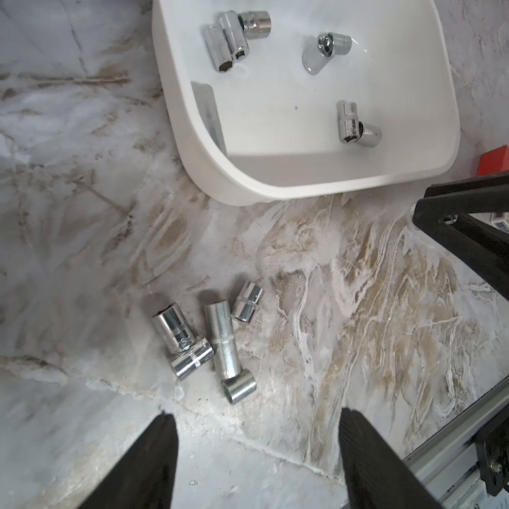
How far forward of the tool tip is the red block at 497,161, along the tool axis? No need to be exact. Reply in plain English.
It's 32 cm.
If the end effector should aim straight at the red block at 497,161, what in-plane move is needed? No need to be exact. Reply in plain English.
Slide 31 cm right and 3 cm up.
